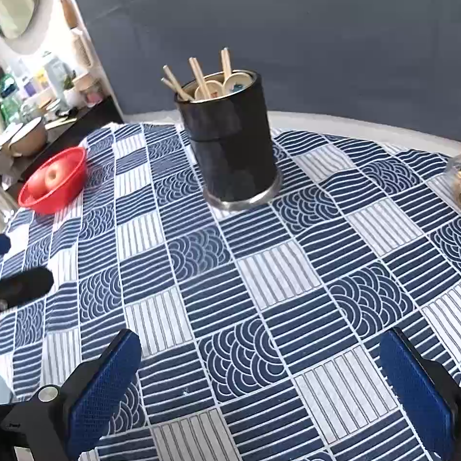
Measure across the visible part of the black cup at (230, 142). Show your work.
True size ≈ 9.6 cm
Opposite edges: (194, 154), (269, 131)
Size in pixels = sqrt((269 - 194)^2 + (154 - 131)^2) = 78 px
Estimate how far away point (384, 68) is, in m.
0.381
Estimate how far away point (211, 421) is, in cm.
23.8
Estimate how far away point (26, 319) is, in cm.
34.2
